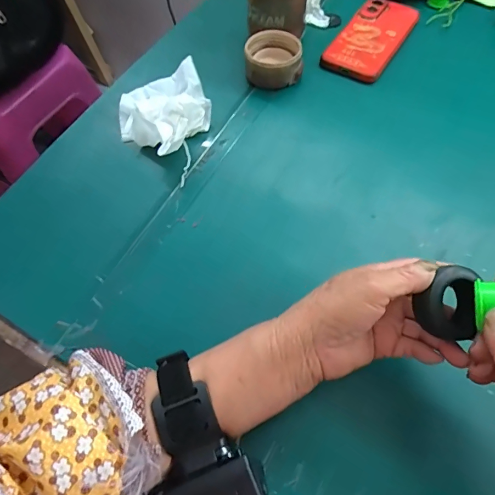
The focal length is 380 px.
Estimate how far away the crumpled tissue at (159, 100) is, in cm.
43.0
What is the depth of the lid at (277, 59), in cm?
46.0
